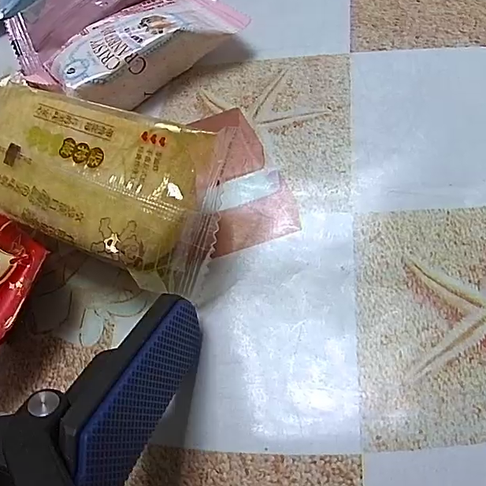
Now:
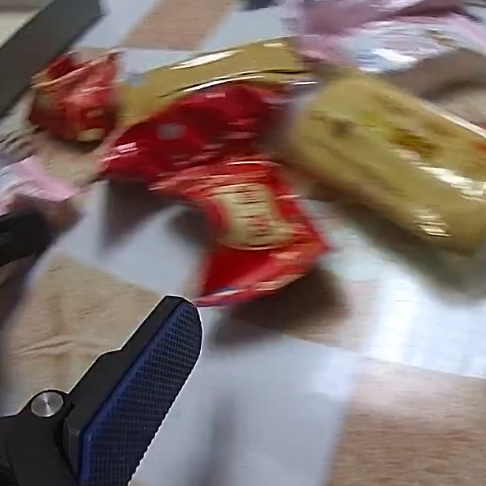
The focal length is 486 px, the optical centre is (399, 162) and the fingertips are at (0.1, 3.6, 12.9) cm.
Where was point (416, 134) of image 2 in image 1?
[82, 140]
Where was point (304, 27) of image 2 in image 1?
[30, 47]
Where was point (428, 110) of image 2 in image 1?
[96, 110]
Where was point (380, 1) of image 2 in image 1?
out of view
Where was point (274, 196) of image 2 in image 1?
out of view
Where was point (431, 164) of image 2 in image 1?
[100, 171]
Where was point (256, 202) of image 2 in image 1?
out of view
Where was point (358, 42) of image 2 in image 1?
[72, 52]
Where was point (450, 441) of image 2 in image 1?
out of view
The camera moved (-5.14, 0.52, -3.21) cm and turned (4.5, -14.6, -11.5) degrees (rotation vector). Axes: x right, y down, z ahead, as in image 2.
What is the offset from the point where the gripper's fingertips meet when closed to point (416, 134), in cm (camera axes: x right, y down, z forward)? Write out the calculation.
Same point in image 1: (82, 140)
Lens distortion: too large to triangulate
Estimated depth ≈ 15.4 cm
Right of the camera = (x - centre x) · depth / focal length = (416 - 399) · 15.4 / 486 = 0.5 cm
Down from the camera = (y - centre y) · depth / focal length = (134 - 162) · 15.4 / 486 = -0.9 cm
Offset = (right, down, depth) - fingertips = (0.5, -0.9, 15.4) - (0.1, 3.6, 12.9) = (0.4, -4.5, 2.5) cm
Is that point where the fingertips would close? no
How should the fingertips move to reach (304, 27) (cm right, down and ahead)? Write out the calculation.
Same point in image 1: (30, 47)
Lens distortion: too large to triangulate
Estimated depth ≈ 22.0 cm
Right of the camera ≈ -4.5 cm
Down from the camera ≈ -6.4 cm
Offset = (right, down, depth) - fingertips = (-4.5, -6.4, 22.0) - (0.1, 3.6, 12.9) = (-4.6, -10.0, 9.1) cm
Is that point where the fingertips would close? no
